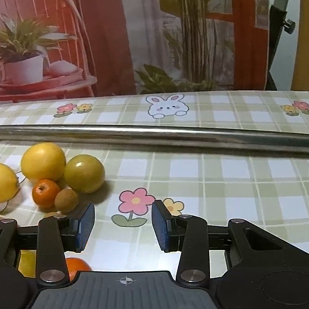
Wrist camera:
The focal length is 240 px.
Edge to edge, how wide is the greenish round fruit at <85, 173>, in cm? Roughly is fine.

Maybe 5 centimeters.

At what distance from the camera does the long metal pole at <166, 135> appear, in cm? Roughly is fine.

Roughly 33 centimeters from the viewpoint.

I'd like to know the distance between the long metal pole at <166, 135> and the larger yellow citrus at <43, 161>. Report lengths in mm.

Looks like 171 millimeters.

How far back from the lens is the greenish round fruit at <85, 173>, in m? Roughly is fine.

Roughly 0.28 meters.

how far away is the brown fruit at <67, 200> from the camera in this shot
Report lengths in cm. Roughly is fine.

It's 27 centimeters away.

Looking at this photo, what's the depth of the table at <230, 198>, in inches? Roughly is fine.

10 inches.

